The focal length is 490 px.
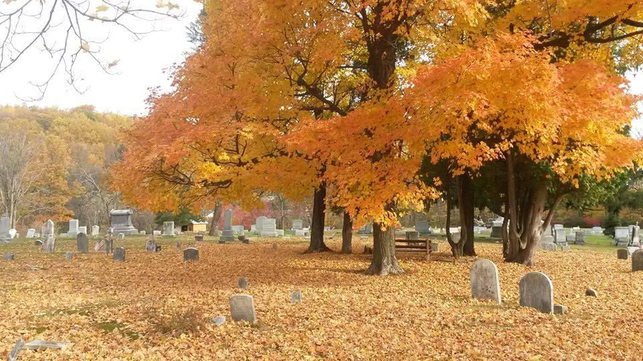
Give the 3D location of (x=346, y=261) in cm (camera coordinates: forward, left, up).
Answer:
(1802, -92, -297)

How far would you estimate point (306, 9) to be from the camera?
1339 centimetres

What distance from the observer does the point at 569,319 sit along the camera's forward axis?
8.77 m

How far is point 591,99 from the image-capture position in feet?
38.5

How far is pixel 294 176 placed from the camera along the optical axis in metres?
15.3

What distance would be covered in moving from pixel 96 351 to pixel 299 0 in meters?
9.57

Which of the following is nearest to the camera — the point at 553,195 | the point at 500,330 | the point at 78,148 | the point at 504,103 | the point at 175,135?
the point at 500,330

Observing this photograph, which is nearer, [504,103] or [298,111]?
[504,103]

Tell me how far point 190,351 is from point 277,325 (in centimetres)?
185

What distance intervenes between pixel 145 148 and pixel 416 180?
27.9ft

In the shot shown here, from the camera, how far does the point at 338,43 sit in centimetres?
1262

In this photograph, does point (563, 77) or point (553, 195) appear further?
point (553, 195)

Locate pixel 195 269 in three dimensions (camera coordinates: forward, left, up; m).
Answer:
(15.66, 4.01, -2.86)

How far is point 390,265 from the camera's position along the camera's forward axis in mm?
14391

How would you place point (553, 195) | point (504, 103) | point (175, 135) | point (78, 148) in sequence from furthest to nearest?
1. point (78, 148)
2. point (553, 195)
3. point (175, 135)
4. point (504, 103)

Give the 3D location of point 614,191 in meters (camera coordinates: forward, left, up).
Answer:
(18.70, -11.18, -0.42)

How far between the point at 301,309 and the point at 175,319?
2523 millimetres

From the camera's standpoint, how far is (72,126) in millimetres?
58000

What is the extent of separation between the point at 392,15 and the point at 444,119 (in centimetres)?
338

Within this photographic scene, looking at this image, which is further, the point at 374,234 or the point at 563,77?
the point at 374,234

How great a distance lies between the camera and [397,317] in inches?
347

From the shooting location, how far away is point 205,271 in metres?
15.4

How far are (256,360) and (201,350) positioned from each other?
91 centimetres
